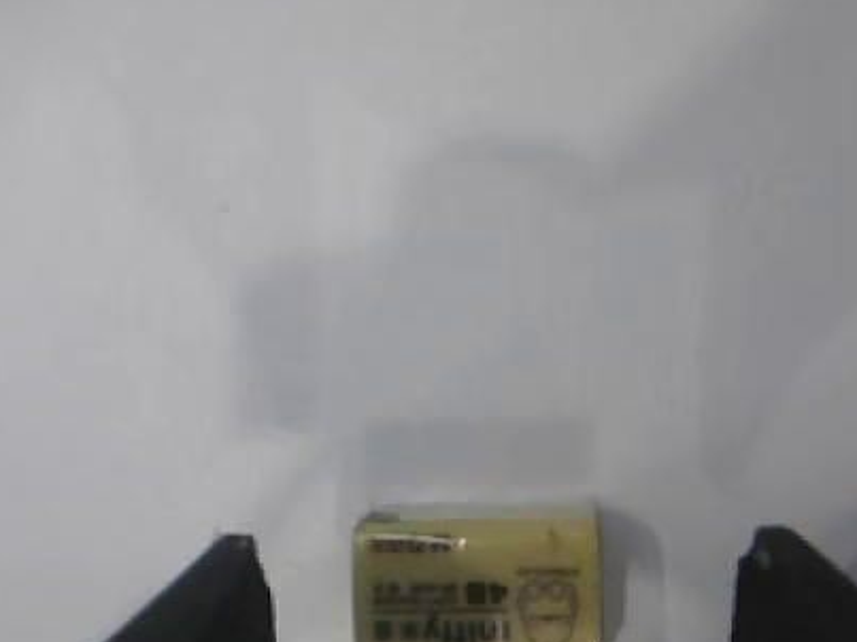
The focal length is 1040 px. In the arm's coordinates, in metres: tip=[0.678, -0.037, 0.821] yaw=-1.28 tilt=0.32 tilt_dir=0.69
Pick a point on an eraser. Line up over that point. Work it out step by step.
Eraser: at (477, 598)
Spot straight below the gripper: (506, 530)
Gap right in the image ~ -0.004 m
Gap up in the image ~ -0.008 m
Image right, in the arm's axes = (cos(yaw), sin(yaw)) = (cos(-1.28), sin(-1.28)) = (0.287, -0.958)
Image up, in the arm's axes = (-sin(yaw), cos(yaw)) = (0.958, 0.287)
Move = gap right * image right + gap up * image up = -0.004 * (0.287, -0.958) + (-0.008) * (0.958, 0.287) = (-0.009, 0.002) m
New position = tip + move = (0.678, -0.037) + (-0.009, 0.002) = (0.669, -0.035) m
Distance to move = sqrt((-0.009)**2 + 0.002**2) = 0.009 m
Lined up before moving (within 0.02 m)? 0.009 < 0.02, so yes
